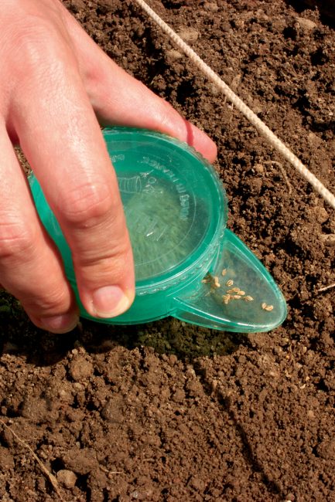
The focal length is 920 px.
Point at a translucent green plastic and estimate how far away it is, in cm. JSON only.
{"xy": [178, 239], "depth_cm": 30.2}
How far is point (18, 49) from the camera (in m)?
0.27
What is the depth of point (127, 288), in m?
0.27
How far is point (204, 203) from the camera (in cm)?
30.6
